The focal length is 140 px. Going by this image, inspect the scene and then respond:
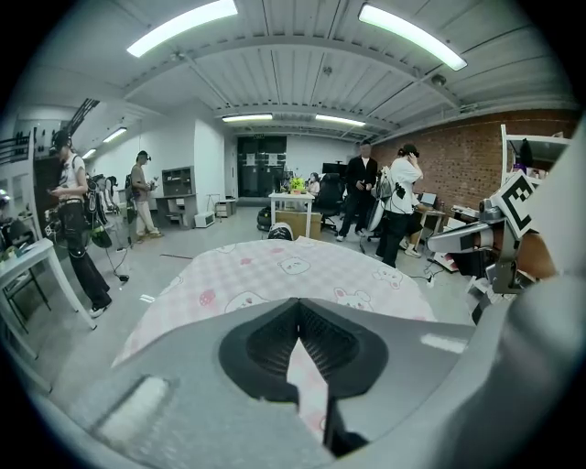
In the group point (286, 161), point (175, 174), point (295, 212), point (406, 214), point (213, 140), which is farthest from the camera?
point (286, 161)

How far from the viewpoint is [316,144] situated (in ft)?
14.861

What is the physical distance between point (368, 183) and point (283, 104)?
2767mm

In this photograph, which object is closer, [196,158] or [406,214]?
[406,214]

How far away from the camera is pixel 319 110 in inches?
107.03

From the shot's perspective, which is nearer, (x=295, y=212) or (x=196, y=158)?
(x=295, y=212)

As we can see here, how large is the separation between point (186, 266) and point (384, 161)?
17.314 ft

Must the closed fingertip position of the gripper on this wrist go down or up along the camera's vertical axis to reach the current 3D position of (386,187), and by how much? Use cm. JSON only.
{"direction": "up", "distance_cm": 58.0}

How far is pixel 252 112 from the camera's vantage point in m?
2.693

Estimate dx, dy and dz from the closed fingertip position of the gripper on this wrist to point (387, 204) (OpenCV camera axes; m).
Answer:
(1.105, -0.366, 1.370)

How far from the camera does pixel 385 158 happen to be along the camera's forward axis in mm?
3549

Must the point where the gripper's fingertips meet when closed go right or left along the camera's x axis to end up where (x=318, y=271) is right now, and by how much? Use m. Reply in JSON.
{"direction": "right", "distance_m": 0.052}

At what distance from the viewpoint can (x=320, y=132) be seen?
4075mm

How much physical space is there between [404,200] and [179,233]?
3.715 metres

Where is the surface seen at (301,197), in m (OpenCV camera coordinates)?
(0.080, -0.434, 1.773)

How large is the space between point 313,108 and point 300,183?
2.278m

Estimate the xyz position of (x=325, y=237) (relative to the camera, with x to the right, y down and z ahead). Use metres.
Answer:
(0.540, 0.128, 2.458)

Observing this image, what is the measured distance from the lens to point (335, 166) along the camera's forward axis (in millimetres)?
4471

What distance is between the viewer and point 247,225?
115.62 inches

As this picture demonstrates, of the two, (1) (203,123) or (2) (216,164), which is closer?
(1) (203,123)

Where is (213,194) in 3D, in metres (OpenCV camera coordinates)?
(-2.088, -0.921, 3.187)

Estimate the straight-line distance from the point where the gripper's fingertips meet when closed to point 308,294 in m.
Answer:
0.197

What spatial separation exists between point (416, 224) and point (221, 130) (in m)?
5.092

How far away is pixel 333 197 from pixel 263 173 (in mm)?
3452

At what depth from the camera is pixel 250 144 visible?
4.547m

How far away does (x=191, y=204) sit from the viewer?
253.7 centimetres

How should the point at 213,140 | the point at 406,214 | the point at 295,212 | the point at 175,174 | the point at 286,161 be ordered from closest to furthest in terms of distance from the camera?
the point at 406,214 → the point at 295,212 → the point at 175,174 → the point at 213,140 → the point at 286,161
